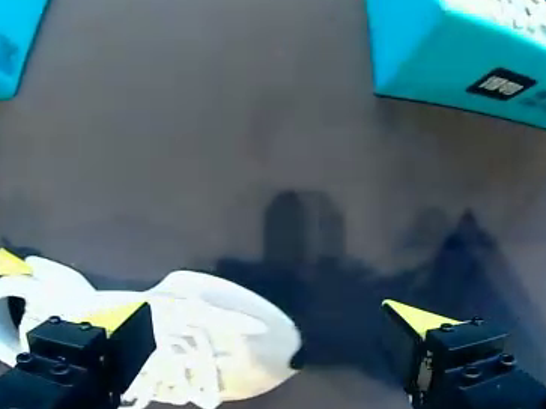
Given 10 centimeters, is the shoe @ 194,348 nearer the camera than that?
no
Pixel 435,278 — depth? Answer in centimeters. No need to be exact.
Maybe 27 centimeters.
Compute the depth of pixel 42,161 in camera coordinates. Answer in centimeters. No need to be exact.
27 centimeters from the camera.
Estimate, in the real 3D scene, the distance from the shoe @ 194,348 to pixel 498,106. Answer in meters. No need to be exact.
Just about 0.35 meters.
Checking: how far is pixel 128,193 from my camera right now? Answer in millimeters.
The depth is 269 millimeters.
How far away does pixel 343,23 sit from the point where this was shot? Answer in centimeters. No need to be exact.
I'd estimate 28 centimeters.
